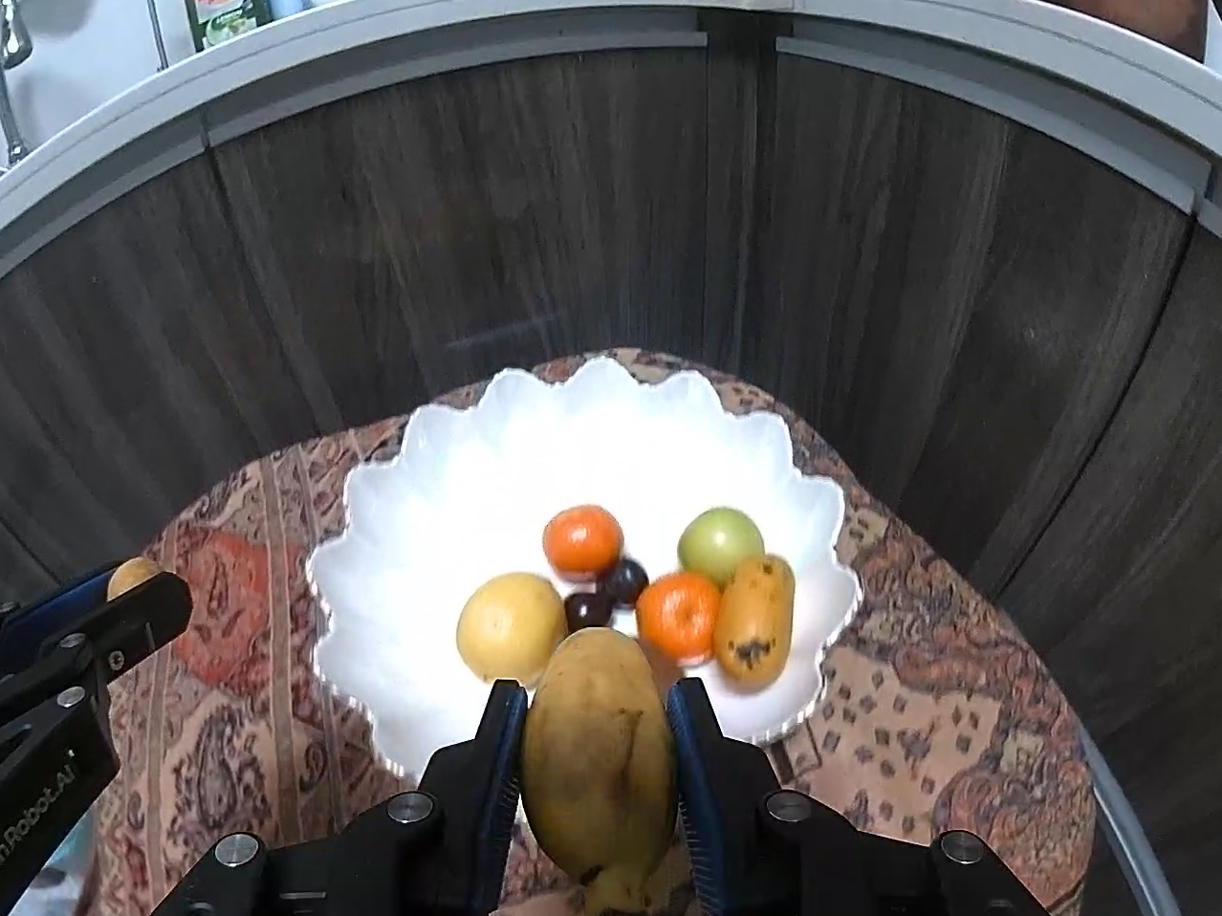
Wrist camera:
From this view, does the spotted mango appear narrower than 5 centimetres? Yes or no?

yes

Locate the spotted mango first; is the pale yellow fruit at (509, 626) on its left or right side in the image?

left

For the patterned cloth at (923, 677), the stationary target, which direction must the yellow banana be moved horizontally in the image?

right

